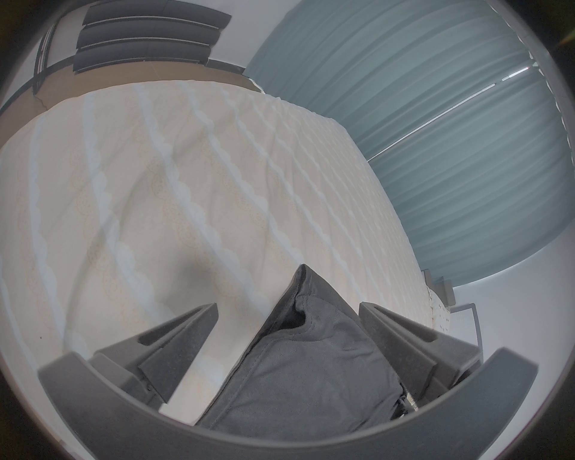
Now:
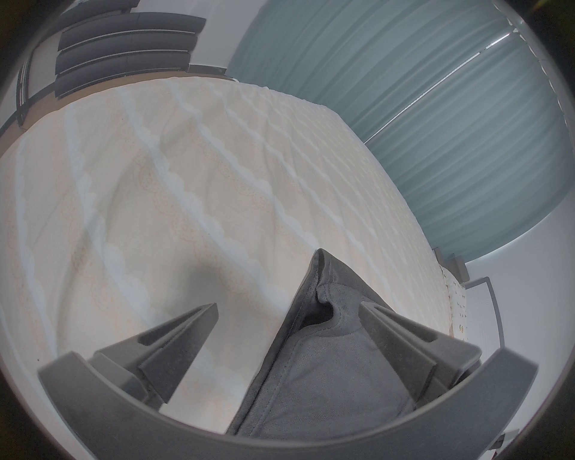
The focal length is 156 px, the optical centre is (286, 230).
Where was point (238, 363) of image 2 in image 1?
[221, 354]
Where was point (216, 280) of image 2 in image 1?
[210, 283]
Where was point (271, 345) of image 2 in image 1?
[250, 343]
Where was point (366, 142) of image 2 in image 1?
[368, 160]
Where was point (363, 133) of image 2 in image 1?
[366, 151]
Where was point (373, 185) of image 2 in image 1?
[368, 205]
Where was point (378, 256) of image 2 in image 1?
[361, 274]
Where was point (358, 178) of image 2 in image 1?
[353, 197]
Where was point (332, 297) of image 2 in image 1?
[308, 307]
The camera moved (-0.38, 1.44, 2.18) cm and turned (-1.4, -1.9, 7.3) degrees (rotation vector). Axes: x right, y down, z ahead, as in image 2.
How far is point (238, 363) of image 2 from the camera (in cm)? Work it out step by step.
Same point in image 1: (221, 354)
Lens distortion: too large to triangulate
Depth: about 8.8 cm
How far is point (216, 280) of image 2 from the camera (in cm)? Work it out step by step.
Same point in image 1: (210, 283)
Lens distortion: too large to triangulate
Depth: about 10.8 cm
